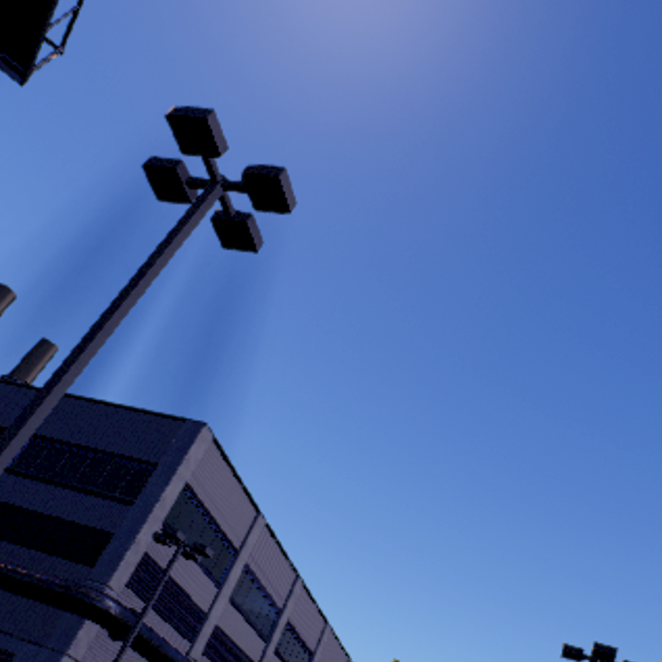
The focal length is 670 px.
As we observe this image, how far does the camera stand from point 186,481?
1141 inches

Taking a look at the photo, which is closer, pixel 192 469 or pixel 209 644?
pixel 192 469

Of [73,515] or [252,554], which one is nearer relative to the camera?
[73,515]

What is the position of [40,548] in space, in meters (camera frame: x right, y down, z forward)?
(-11.19, 8.64, 27.02)

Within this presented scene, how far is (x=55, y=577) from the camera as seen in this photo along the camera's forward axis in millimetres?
24443

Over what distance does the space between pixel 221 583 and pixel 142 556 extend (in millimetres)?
6932

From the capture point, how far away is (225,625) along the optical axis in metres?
33.5

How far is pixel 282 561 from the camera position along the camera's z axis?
38.4 metres

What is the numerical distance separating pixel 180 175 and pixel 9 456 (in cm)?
502

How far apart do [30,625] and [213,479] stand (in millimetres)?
9049

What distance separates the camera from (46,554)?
26745 millimetres

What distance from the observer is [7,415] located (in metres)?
32.7

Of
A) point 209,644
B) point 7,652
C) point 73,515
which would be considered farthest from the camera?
point 209,644

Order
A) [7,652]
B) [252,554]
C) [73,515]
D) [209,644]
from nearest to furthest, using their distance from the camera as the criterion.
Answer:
[7,652] < [73,515] < [209,644] < [252,554]

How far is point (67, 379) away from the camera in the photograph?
837cm

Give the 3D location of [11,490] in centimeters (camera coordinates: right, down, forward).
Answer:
(-1328, 687, 2944)

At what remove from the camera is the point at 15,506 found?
1132 inches

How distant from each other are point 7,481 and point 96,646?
28.3ft

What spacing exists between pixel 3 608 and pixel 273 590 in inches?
627

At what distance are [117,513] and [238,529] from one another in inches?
304

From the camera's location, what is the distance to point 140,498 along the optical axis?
27.3m

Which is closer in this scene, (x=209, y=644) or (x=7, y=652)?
(x=7, y=652)

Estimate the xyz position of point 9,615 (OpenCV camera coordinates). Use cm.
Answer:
(-1163, 1053, 2526)
